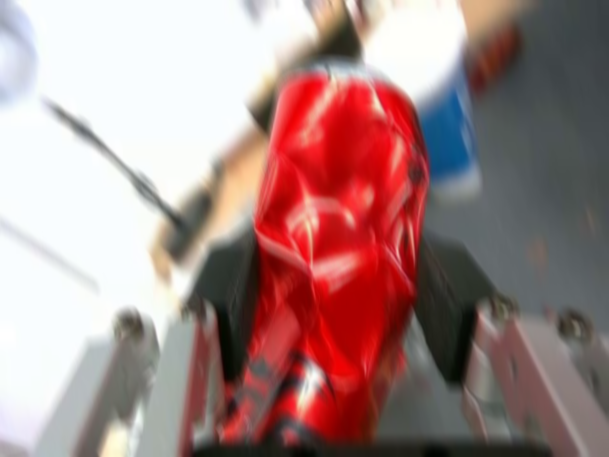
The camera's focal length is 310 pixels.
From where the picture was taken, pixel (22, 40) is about 41.7 cm away.
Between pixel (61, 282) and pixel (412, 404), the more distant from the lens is pixel (61, 282).
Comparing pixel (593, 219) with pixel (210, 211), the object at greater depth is pixel (210, 211).
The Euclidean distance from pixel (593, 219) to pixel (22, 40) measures 65.5 cm.
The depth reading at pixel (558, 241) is 23.1 cm.
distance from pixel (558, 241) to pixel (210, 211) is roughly 60.5 cm
